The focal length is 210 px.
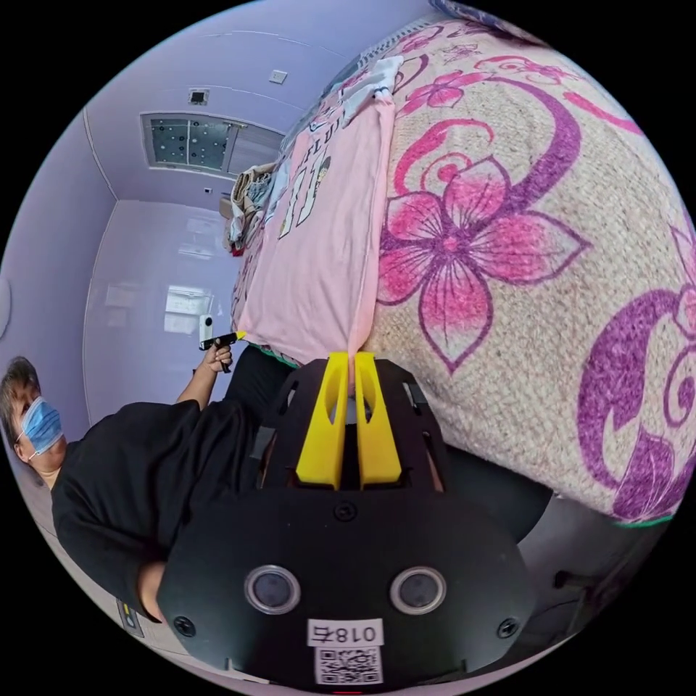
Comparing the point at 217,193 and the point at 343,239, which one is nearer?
the point at 343,239

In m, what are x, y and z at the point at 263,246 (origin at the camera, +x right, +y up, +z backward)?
(-0.293, 0.374, -0.620)

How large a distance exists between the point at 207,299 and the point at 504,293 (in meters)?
3.31

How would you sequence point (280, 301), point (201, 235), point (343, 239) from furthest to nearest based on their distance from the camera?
point (201, 235) > point (280, 301) > point (343, 239)

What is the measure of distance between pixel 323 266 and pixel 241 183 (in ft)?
3.26

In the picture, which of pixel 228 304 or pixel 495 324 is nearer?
pixel 495 324

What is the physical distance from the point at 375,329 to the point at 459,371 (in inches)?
3.10

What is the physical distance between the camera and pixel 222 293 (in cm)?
263.2

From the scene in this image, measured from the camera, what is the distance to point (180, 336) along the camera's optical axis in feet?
7.62

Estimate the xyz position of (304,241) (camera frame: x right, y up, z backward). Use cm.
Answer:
(-7.4, 19.0, -31.1)

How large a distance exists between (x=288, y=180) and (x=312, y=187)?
0.30m

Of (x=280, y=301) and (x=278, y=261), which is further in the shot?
(x=278, y=261)

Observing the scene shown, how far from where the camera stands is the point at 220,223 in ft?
7.85

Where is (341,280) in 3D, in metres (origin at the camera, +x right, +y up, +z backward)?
(-0.007, 0.077, -0.205)

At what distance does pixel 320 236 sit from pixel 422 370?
23.6 centimetres

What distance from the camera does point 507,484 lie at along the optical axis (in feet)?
0.31

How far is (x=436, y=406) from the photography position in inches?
4.70

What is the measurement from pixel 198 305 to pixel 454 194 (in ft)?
10.74

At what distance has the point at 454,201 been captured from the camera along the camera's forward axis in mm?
104

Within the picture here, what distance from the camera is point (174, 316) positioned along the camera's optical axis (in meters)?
2.22

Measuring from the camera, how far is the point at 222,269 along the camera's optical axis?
8.439 ft

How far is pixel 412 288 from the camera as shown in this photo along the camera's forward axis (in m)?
0.13

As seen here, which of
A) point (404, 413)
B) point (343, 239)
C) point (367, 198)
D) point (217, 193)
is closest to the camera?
point (404, 413)
